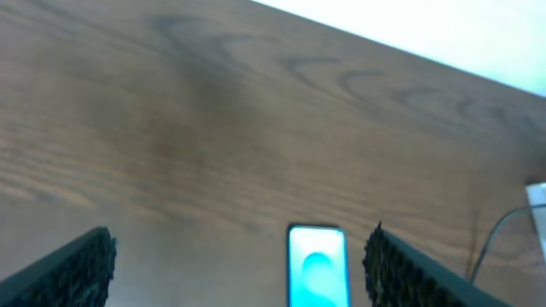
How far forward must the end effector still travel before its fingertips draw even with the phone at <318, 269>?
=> The phone at <318, 269> is 182mm ahead.
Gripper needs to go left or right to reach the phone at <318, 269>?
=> Right, no doubt.
